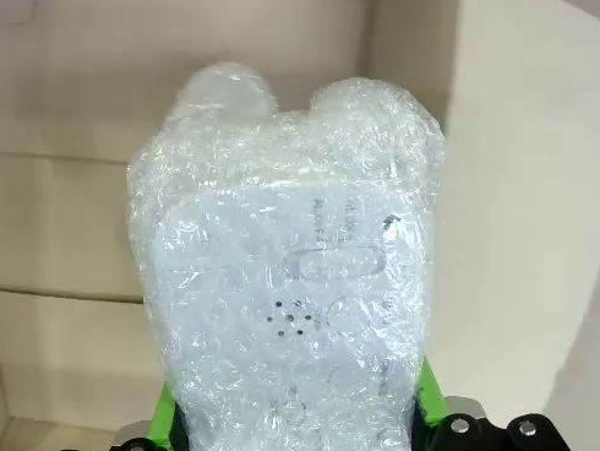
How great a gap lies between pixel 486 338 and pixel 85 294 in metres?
0.25

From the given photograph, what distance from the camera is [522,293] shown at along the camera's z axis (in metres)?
0.21

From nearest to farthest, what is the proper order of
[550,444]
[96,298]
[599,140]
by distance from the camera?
[550,444] → [599,140] → [96,298]

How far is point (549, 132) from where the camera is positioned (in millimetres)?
184

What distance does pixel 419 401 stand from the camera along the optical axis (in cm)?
11.6

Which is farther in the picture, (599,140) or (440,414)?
(599,140)

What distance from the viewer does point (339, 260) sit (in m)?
0.11

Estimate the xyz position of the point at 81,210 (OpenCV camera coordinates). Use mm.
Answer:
(-137, -11, 256)

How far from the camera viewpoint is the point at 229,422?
0.12 m

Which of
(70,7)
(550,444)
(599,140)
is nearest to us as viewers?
(550,444)

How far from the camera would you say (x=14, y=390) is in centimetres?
28.3

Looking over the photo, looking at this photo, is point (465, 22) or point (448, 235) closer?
point (465, 22)

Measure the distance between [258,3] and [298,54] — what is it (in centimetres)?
4.0

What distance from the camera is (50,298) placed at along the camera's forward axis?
0.878ft

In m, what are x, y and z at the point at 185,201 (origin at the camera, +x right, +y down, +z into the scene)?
(-0.027, -0.006, 0.103)

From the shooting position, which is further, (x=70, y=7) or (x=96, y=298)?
(x=96, y=298)

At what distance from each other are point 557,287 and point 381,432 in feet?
0.49

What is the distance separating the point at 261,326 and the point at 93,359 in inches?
9.34

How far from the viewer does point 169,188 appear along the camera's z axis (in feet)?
0.34

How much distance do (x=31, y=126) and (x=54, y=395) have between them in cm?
20.4

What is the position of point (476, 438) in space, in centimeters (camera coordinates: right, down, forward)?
(4.4, 5.1, 9.3)

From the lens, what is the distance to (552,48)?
172 mm
